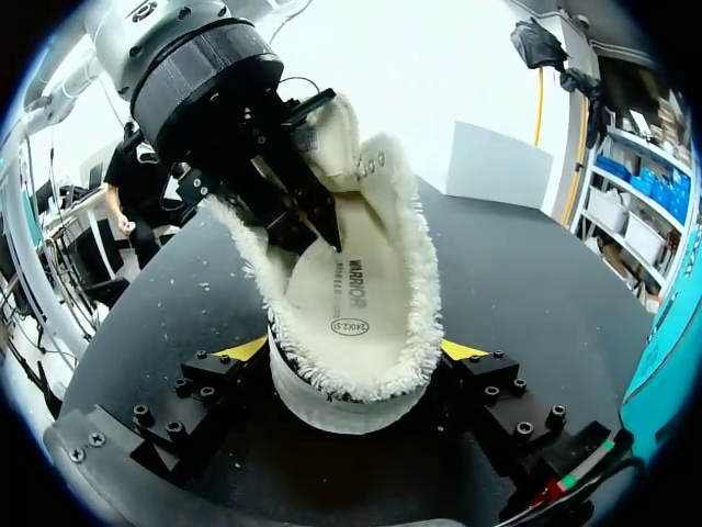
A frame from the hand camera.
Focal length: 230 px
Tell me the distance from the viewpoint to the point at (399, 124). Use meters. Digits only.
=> 1.308
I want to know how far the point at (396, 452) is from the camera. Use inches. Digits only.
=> 2.9
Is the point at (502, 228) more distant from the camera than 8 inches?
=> yes
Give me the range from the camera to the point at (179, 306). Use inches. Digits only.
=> 5.3
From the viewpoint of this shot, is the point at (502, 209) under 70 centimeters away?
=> yes
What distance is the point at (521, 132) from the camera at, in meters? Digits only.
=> 1.287
